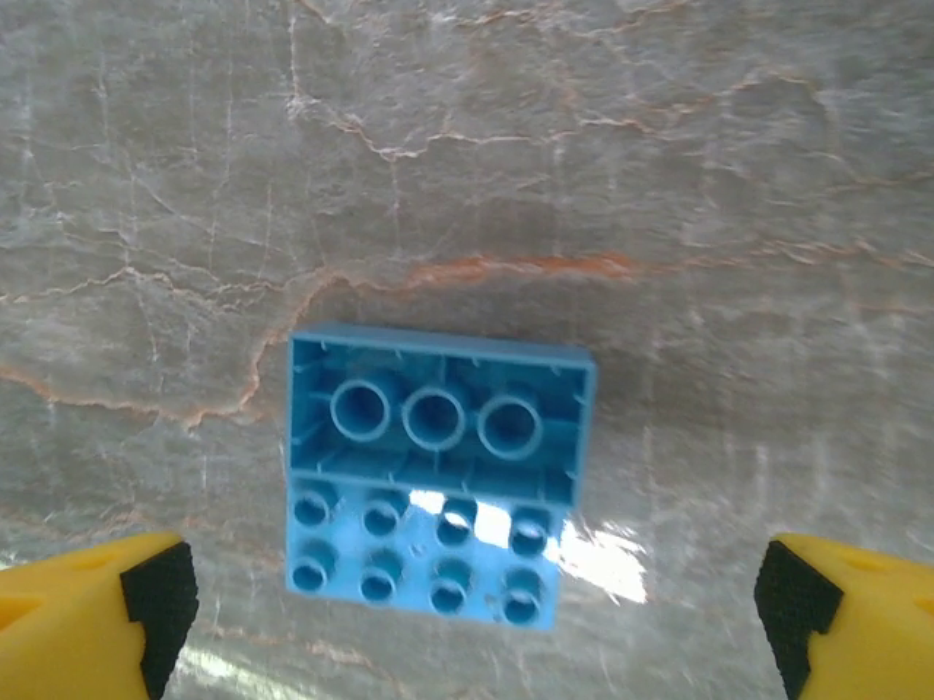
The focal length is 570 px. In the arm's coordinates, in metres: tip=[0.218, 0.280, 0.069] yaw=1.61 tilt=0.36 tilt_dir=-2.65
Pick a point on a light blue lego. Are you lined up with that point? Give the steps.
Light blue lego: at (435, 451)
Where the gripper would land: (496, 496)
Error right in the image ≈ -0.015 m
Error up in the image ≈ 0.008 m
Image right, in the arm's axes = (cos(yaw), sin(yaw)) = (cos(1.61), sin(1.61)) = (-0.039, 0.999)
Image up, in the arm's axes = (-sin(yaw), cos(yaw)) = (-0.999, -0.039)
Move = error right × image right + error up × image up = -0.015 × (-0.039, 0.999) + 0.008 × (-0.999, -0.039) = (-0.007, -0.015) m
New position = tip + move = (0.218, 0.280) + (-0.007, -0.015) = (0.211, 0.265) m
Length of the move = √((-0.007)² + (-0.015)²) = 0.017 m
Lined up (within 0.02 m)? 0.017 < 0.02, so yes
